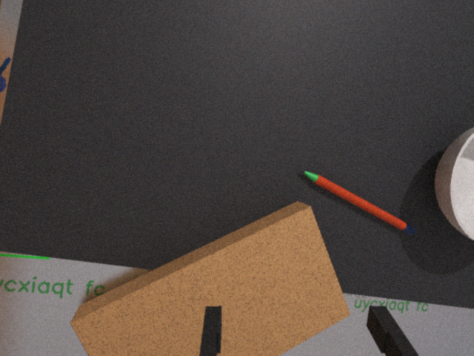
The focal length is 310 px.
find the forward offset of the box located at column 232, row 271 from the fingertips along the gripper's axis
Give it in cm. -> 7.8
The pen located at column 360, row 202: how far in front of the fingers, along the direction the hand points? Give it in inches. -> 5.2
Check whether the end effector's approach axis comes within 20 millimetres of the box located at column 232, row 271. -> No
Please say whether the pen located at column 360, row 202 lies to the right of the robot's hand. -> Yes
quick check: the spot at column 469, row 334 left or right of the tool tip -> right
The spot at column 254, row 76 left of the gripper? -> Yes
